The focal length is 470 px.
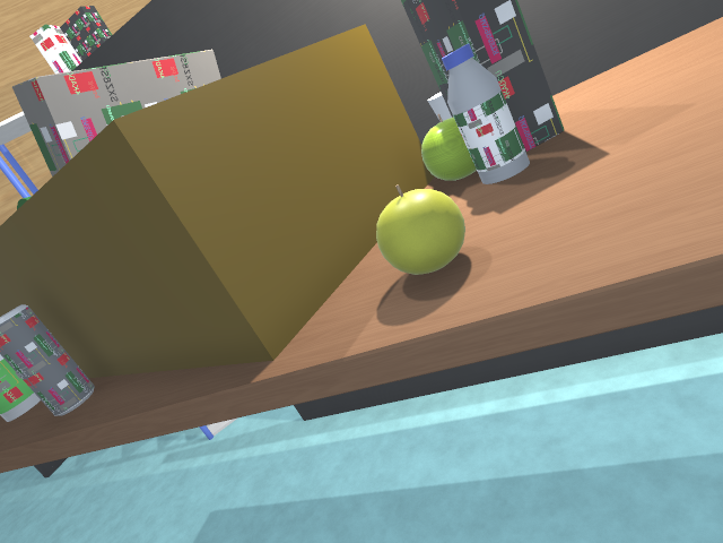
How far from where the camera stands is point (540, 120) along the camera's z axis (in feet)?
1.831

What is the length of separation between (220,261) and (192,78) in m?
0.302

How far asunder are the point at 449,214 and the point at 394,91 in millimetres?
338

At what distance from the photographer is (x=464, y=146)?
55.7 cm

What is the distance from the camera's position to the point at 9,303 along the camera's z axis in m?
0.635

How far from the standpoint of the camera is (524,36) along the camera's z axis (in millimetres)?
529

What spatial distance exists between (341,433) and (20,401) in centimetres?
92.1

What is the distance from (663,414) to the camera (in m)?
0.978

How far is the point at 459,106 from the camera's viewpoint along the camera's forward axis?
0.497 meters

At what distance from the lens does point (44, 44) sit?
4.747ft

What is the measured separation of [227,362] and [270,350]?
6.5 cm

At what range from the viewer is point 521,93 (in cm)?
54.6

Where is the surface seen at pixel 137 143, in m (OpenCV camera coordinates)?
(-0.163, -0.093, 0.336)

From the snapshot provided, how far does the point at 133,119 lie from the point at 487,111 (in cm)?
33.5

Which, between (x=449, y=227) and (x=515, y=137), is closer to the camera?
(x=449, y=227)

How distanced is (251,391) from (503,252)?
0.746 feet

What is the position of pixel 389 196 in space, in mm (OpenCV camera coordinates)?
(33, -92, 580)

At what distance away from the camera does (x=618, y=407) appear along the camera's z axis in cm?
104.1

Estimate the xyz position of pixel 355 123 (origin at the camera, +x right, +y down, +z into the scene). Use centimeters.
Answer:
(-0.8, -17.2, 55.3)
